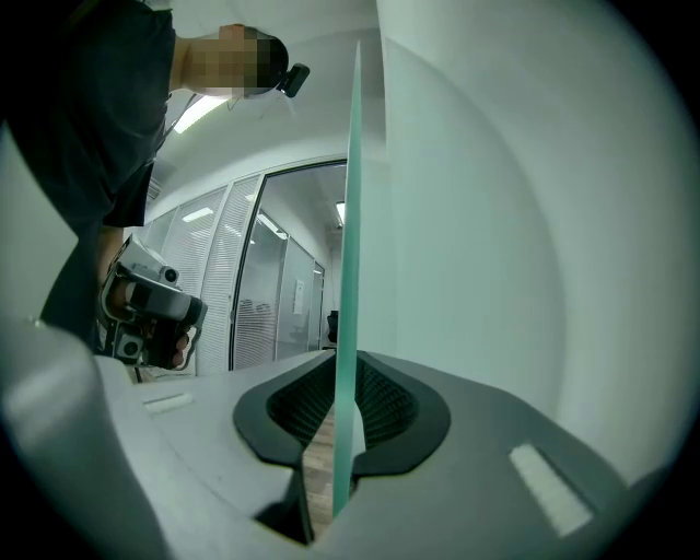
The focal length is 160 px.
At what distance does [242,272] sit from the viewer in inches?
39.63

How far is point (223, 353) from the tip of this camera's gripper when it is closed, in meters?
1.237

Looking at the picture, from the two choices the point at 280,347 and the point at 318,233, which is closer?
the point at 280,347

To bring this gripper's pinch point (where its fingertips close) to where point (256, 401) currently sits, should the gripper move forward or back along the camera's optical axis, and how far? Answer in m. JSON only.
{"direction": "back", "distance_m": 0.055}

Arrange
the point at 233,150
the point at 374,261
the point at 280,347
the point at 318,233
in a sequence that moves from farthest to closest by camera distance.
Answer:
1. the point at 318,233
2. the point at 280,347
3. the point at 233,150
4. the point at 374,261

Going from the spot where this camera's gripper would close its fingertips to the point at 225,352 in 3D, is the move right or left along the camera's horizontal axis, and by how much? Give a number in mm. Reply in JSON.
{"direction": "left", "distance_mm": 817}

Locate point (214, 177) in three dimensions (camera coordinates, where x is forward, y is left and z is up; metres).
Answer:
(1.346, 1.485, 1.054)

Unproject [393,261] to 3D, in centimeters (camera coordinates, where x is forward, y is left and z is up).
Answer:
(81.5, -21.3, 6.2)

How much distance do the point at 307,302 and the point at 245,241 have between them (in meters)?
2.171

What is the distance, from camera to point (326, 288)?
4124 millimetres

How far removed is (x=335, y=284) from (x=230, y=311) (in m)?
3.285

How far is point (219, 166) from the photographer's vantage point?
137.6cm

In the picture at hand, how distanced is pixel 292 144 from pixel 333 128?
39.1 cm

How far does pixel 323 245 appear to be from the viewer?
3.942 meters

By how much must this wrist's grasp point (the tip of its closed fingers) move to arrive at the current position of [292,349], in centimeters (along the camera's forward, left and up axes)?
(224.8, 89.9, -111.7)

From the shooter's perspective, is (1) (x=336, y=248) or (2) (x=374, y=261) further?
(1) (x=336, y=248)

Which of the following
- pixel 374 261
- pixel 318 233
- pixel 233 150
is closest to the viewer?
pixel 374 261

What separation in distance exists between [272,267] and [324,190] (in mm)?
1889

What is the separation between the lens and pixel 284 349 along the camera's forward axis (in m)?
2.130

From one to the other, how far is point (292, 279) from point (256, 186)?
5.091 feet

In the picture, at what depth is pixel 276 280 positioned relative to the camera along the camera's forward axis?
2.062 meters

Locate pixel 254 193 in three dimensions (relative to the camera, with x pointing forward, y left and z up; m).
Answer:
(1.128, 0.768, 0.645)

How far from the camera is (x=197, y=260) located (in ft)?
3.617

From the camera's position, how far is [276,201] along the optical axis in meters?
1.980

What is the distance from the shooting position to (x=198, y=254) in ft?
3.661

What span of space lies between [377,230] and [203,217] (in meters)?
1.601

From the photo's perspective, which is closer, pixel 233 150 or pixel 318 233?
pixel 233 150
